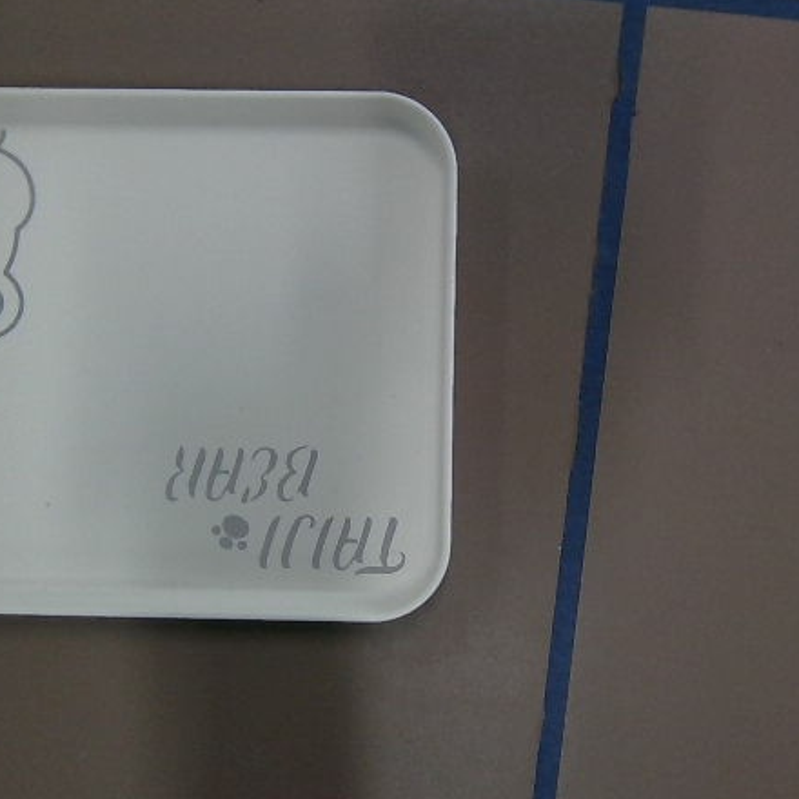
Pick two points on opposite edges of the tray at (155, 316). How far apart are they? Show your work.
Actual span ≈ 22.4 cm
Edge pixels: (152, 614), (157, 91)
Apparent span = √((157 − 152)² + (614 − 91)²) = 523 px
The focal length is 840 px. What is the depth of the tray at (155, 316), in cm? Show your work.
Distance from the camera = focal length × actual span / apparent span = 840 × 22.4 / 523 = 36.0 cm
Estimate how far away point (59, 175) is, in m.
0.361
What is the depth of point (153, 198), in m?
0.361
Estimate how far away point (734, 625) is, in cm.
36.7
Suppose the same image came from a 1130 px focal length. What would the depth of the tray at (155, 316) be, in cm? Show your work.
Distance from the camera = focal length × actual span / apparent span = 1130 × 22.4 / 523 = 48.4 cm
